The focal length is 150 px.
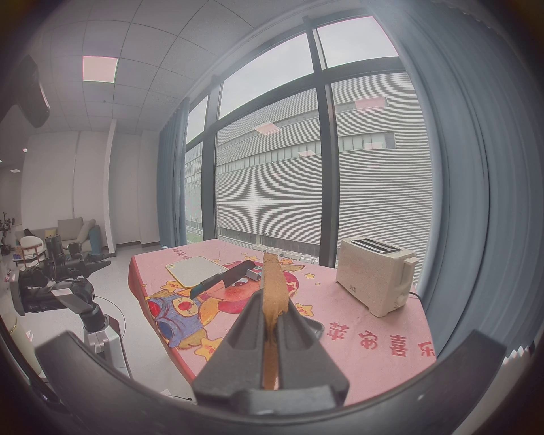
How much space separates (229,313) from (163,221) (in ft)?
9.551

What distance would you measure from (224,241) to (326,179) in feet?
2.583

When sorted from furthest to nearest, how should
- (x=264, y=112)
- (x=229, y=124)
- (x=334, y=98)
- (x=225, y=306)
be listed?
(x=229, y=124) > (x=264, y=112) > (x=334, y=98) > (x=225, y=306)

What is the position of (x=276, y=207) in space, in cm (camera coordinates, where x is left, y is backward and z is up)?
(-5.3, -124.4, 8.7)

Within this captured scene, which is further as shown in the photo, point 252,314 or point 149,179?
point 149,179

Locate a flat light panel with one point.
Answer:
(99,68)

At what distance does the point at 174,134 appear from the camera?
77.42 inches

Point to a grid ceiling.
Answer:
(130, 34)

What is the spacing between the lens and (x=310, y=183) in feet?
3.415

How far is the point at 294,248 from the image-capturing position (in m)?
1.168

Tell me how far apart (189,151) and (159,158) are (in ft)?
3.941

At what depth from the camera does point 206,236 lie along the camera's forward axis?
5.812 feet

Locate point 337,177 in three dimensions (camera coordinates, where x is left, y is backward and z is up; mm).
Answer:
(-420, -851, 245)

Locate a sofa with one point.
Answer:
(70,227)

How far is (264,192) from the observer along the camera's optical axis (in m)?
1.311

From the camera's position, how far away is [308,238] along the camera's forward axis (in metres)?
1.090

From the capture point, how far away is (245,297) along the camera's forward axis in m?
0.405

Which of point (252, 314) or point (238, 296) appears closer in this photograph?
point (252, 314)

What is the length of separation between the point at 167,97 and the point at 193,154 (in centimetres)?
129.6

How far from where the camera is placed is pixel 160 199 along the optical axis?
8.461ft
